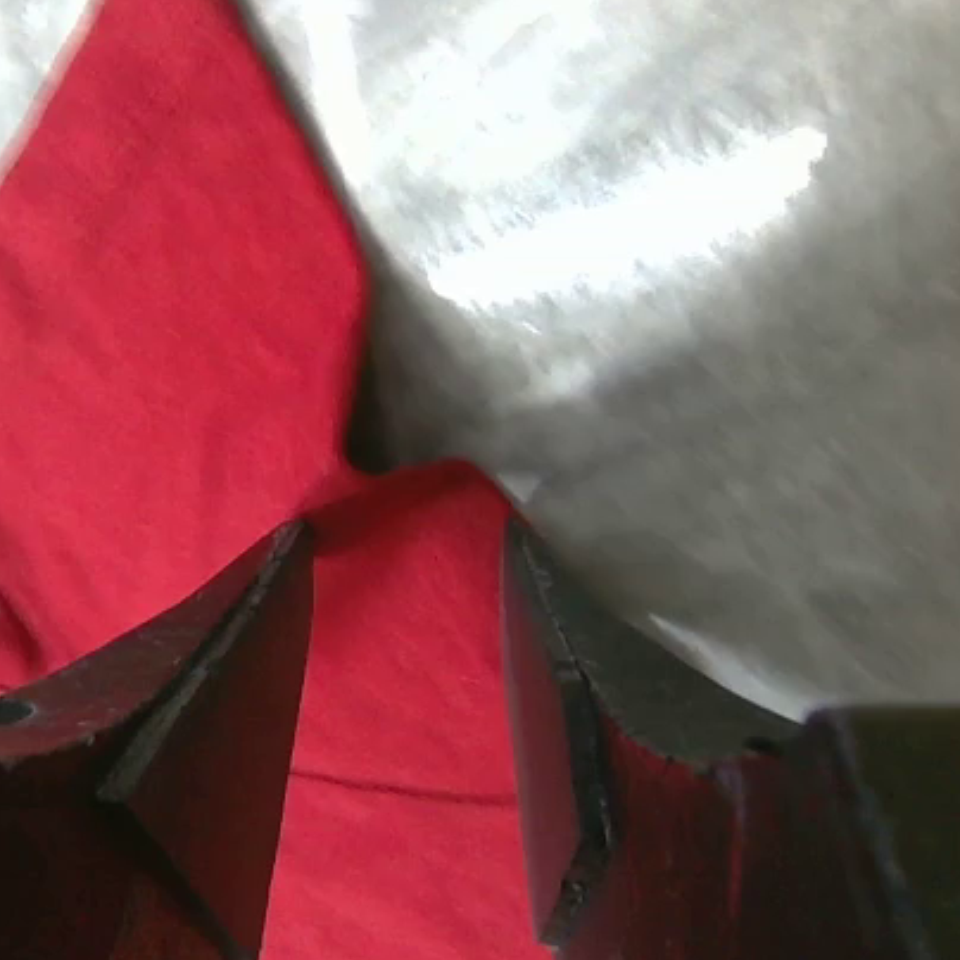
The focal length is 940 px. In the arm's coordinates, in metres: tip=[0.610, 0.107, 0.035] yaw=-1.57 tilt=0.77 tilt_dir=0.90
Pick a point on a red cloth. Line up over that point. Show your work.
Red cloth: pixel (120, 398)
Going straight down, the gripper lands at: (443, 518)
Offset right in the picture ≈ -0.086 m
Offset up in the picture ≈ 0.002 m
Picture right, in the arm's axes = (cos(yaw), sin(yaw)) = (cos(-1.57), sin(-1.57)) = (0.001, -1.000)
Picture up, in the arm's axes = (-sin(yaw), cos(yaw)) = (1.000, 0.001)
Move = offset right × picture right + offset up × picture up = -0.086 × (0.001, -1.000) + 0.002 × (1.000, 0.001) = (0.002, 0.086) m
Target = tip + move = (0.610, 0.107) + (0.002, 0.086) = (0.612, 0.193) m
Length of the move = √(0.002² + 0.086²) = 0.086 m
Already lined up (within 0.02 m)? 0.086 ≥ 0.02, so no
